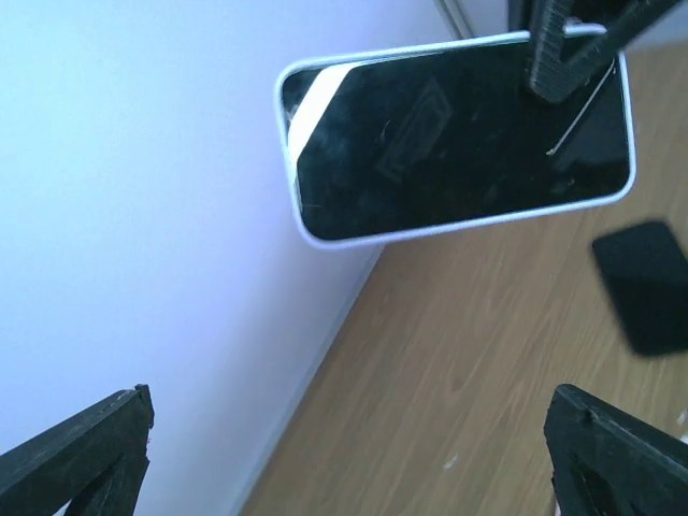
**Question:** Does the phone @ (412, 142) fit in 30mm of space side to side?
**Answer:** No.

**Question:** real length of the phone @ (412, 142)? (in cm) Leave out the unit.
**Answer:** 14.7

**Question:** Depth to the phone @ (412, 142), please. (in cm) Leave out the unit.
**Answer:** 17.3

